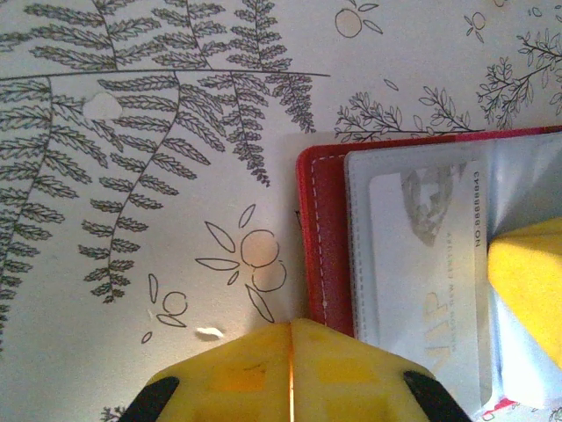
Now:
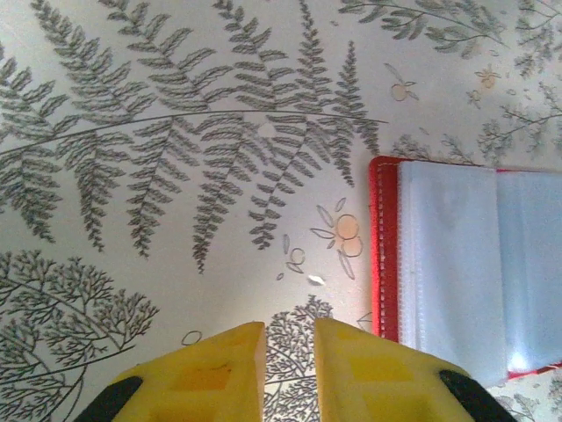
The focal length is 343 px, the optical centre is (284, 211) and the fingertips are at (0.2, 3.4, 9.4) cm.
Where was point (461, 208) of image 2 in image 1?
[444, 207]
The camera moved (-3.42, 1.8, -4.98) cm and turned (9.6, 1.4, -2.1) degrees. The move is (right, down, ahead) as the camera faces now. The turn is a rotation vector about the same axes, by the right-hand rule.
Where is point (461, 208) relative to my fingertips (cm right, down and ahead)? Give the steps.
In image 1: (444, 207)
Lens distortion: small
Corrected for the turn = (444, 207) rotated by (-9.6, -1.4, 2.1) degrees = (435, 270)
Shift in y = 270 - 208 = 62 px
Pixels from centre = 270 - 211 = 59 px
Depth = (focal length · move down - pixels from centre · move ahead) / shift = (343 · 1.8 - 59 · (-4.98)) / 62 = (617.4 - (-293.82)) / 62 = 911.22 / 62 = 14.7 cm
Right of the camera = (x - centre x) · depth / focal length = (461 - 284) · 14.7 / 343 = 7.6 cm
Down from the camera = (y - centre y) · depth / focal length = (208 - 211) · 14.7 / 343 = -0.1 cm
Offset = (right, down, depth) - fingertips = (7.6, -0.1, 14.7) - (0.2, 3.4, 9.4) = (7.4, -3.5, 5.3) cm
Would closing now pinch that exact spot? no
